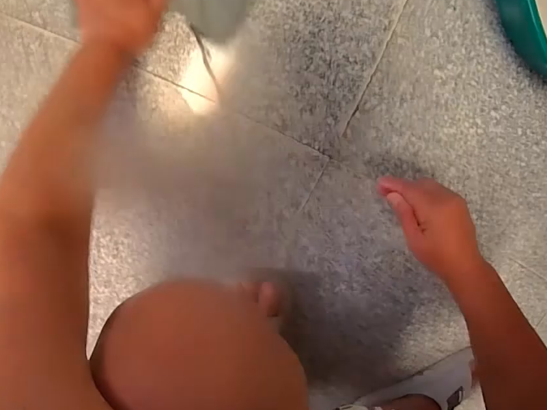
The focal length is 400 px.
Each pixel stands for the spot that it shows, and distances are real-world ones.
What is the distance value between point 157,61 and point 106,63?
12.5cm

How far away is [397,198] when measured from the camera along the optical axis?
438mm

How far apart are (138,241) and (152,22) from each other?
0.982 ft

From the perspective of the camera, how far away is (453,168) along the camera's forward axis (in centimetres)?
54.9

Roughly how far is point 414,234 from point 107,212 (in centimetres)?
40.0

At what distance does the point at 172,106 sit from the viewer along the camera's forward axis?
0.482 m

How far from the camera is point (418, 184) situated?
1.447ft

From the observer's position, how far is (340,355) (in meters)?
0.655

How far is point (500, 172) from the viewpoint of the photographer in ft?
1.840

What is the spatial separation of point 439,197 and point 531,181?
11.41 inches

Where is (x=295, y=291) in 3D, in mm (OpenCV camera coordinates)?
(34, 129, 593)

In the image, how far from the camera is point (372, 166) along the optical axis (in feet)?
1.767

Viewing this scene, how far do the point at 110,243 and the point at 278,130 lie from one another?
0.936 ft

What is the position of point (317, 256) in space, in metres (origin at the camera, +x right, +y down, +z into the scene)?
(0.065, 0.075, 0.578)

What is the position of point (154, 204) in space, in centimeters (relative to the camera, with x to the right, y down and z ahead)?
(-16.1, 0.1, 52.6)

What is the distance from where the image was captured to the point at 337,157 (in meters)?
0.528

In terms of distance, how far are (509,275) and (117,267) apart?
2.223 ft

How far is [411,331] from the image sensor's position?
65.3 centimetres
